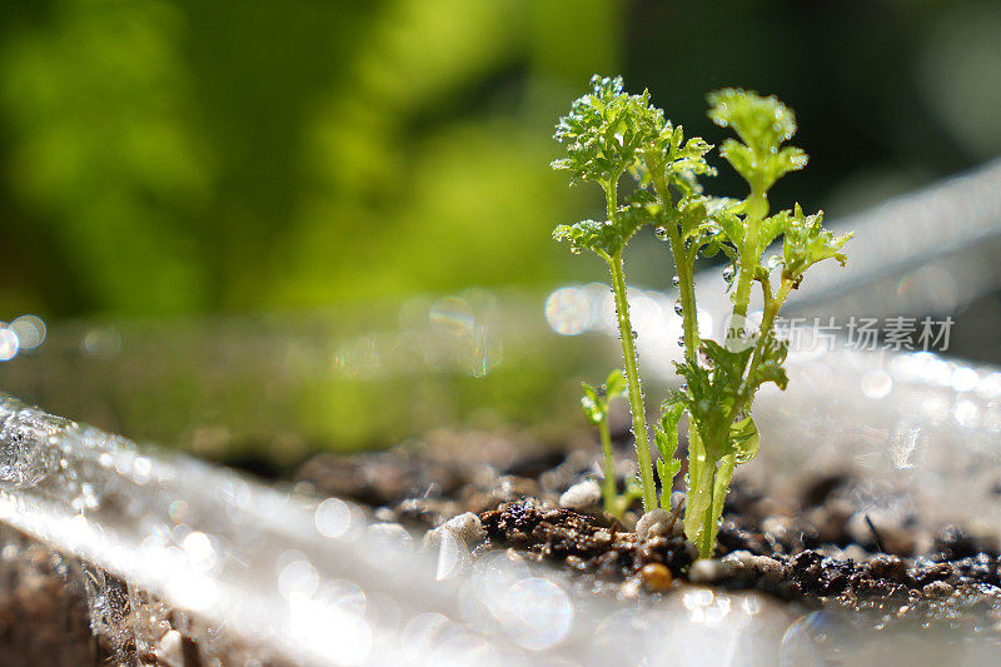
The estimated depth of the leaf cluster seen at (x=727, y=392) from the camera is 13.4 cm.
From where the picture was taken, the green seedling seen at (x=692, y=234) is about 13.9 cm away.
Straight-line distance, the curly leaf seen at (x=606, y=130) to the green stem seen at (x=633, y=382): 3.0 cm.
